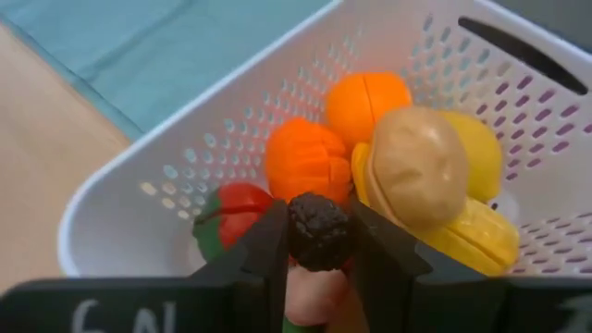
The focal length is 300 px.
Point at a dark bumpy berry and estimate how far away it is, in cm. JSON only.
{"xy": [321, 239], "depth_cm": 9.8}
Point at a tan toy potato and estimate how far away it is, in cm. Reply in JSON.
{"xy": [418, 166], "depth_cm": 11.8}
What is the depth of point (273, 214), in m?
0.090
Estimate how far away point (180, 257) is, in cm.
15.5
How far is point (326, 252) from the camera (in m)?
0.098
